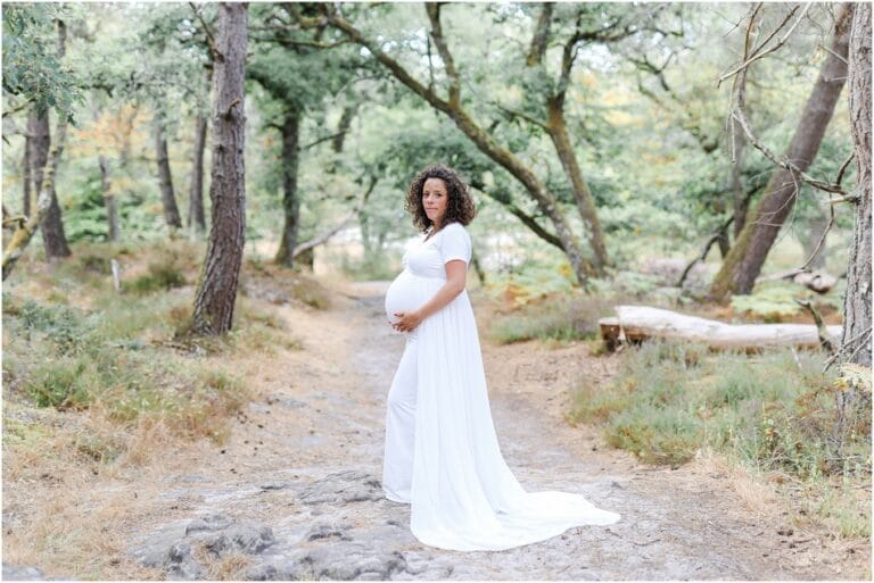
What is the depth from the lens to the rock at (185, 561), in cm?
406.6
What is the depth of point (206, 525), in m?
4.562
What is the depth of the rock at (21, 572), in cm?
379.7
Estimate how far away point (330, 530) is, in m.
4.445
